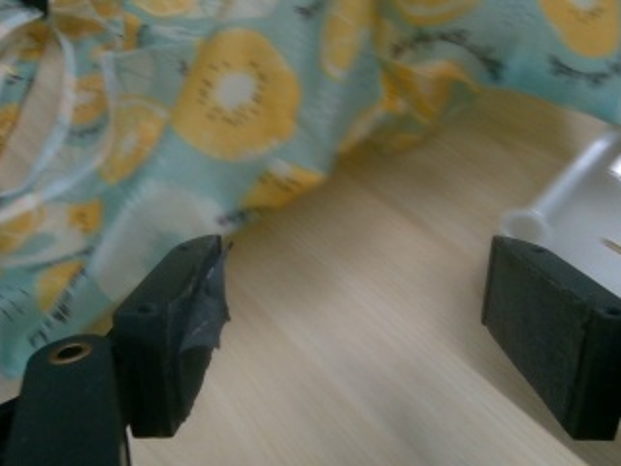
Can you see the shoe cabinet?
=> no
From where this photo was taken, how far away is point (30,437)? A rough figure will do.
=> 2 inches
From the viewpoint of this shot, is the cloth near (237,88) under 10 inches away?
=> yes
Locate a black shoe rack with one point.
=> not in frame
